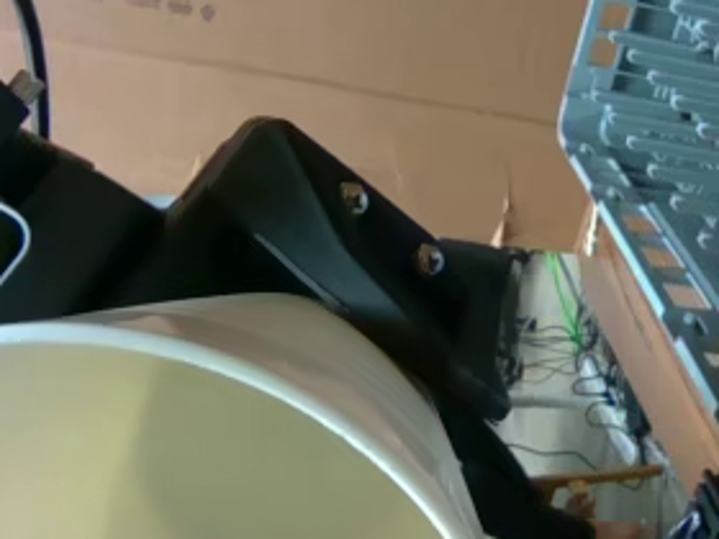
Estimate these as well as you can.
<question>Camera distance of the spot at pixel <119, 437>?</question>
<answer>It's about 13 cm away.</answer>
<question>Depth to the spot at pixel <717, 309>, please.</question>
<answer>Somewhere near 51 cm.</answer>
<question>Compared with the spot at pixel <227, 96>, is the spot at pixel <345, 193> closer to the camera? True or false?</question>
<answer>True</answer>
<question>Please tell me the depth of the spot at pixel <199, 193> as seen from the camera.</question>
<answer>17 cm from the camera.</answer>
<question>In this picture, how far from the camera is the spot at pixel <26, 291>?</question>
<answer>Estimated at 17 cm.</answer>
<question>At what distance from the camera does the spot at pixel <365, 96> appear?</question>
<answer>Close to 88 cm.</answer>
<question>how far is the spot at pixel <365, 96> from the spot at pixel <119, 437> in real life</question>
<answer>The distance is about 77 cm.</answer>
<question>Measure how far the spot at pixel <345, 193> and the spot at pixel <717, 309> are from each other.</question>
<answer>My estimate is 42 cm.</answer>
